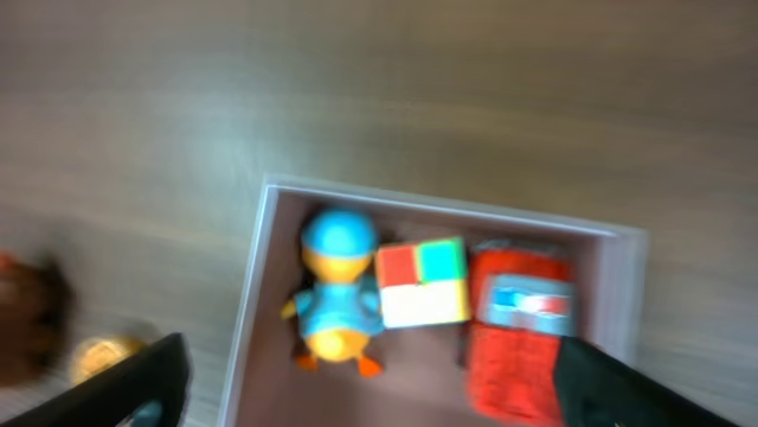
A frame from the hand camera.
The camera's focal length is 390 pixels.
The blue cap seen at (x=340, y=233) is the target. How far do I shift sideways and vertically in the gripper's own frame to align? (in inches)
left: 1.0 in, down: 2.1 in

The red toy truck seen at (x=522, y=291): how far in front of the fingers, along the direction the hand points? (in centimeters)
11.0 cm

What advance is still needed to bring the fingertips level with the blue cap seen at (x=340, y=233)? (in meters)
0.164 m

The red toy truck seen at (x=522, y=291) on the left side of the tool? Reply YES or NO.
NO

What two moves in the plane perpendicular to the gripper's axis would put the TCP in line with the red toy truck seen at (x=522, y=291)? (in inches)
right: 3.3 in, down: 2.4 in

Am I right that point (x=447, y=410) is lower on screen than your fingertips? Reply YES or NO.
YES

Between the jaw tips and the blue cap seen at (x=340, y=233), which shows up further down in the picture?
the jaw tips

